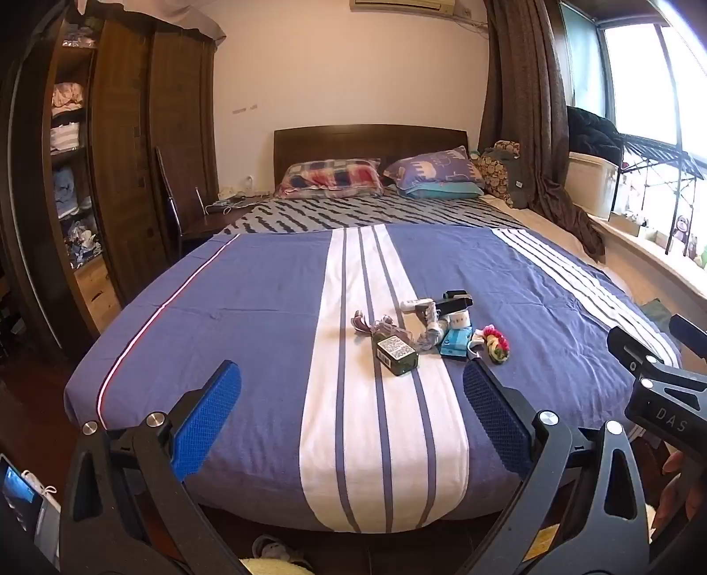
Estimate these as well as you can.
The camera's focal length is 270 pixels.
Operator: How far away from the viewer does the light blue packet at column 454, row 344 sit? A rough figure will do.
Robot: Around 39 cm.
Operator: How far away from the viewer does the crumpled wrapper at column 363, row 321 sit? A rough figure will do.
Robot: Around 45 cm.
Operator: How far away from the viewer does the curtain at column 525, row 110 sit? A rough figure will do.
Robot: Around 115 cm.
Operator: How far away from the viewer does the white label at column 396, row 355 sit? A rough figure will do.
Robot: Around 37 cm.
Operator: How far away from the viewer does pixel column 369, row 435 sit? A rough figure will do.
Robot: Around 29 cm.
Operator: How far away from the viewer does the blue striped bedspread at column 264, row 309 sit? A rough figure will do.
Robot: Around 53 cm.
